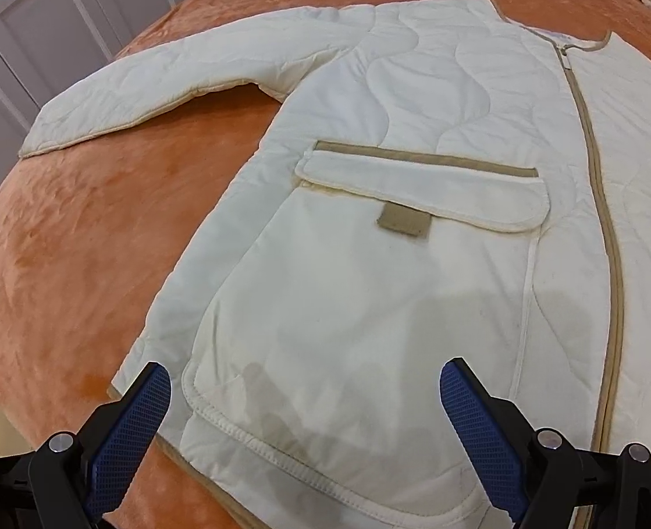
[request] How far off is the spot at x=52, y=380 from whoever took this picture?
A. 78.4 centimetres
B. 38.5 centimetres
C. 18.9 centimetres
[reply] C
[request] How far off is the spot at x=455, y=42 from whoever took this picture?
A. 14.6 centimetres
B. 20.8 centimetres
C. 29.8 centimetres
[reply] C
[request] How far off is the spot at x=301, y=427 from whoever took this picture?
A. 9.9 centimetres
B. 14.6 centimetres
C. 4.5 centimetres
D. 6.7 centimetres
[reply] B
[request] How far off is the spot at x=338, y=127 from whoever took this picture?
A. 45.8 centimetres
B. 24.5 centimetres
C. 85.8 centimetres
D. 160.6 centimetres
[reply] B
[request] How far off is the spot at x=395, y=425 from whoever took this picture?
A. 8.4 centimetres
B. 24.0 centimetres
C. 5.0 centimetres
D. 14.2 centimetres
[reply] D
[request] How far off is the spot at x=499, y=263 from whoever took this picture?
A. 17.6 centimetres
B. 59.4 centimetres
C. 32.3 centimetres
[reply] A
